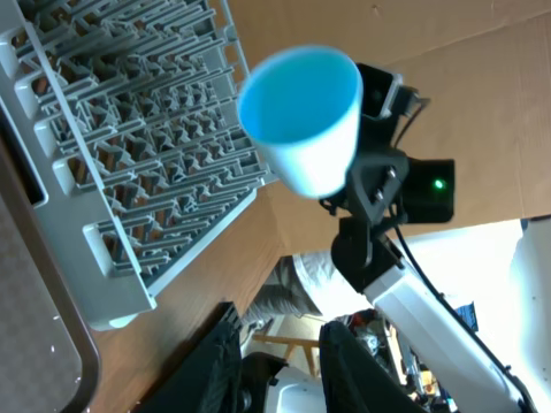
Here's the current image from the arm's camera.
**What distance is pixel <549, 168> from the camera at? Answer in a sentence.**
That's 31.5 inches.

**What distance is pixel <421, 123> from the camera at? Answer in a sentence.**
That's 32.9 inches.

**What distance is pixel <99, 270> from the camera at? Answer in a sentence.**
That's 15.8 inches.

**What distance is pixel <21, 311> from the camera at? Answer in a sentence.**
That's 14.5 inches.

**What distance is pixel <15, 245> from the camera at? Answer in a sentence.**
That's 14.8 inches.

**What distance is pixel <142, 361> from the camera at? Answer in a sentence.**
That's 19.8 inches.

